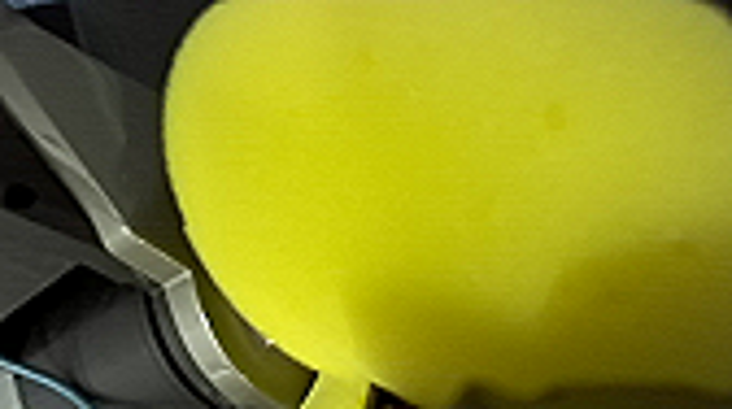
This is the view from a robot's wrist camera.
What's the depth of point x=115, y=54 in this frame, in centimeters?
32.9 centimeters
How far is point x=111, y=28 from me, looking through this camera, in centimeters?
33.0 centimeters
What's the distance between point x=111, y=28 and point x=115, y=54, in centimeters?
2.4 centimeters
